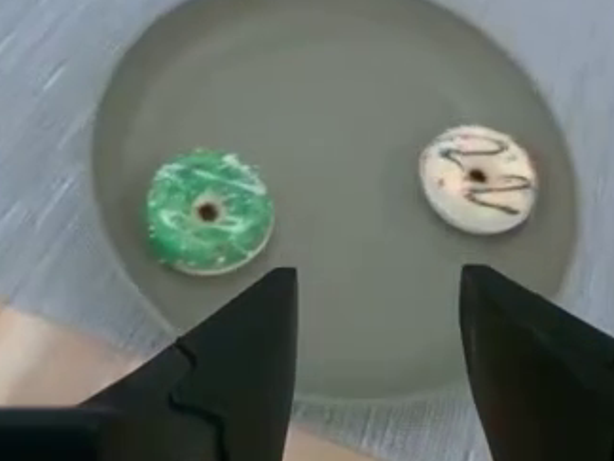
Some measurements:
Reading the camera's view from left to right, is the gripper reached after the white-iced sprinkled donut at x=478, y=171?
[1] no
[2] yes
1
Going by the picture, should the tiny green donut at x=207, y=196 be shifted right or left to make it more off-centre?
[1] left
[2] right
1
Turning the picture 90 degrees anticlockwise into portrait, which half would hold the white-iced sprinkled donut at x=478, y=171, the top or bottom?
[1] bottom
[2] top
2
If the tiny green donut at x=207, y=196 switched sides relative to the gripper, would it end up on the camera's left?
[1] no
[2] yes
1
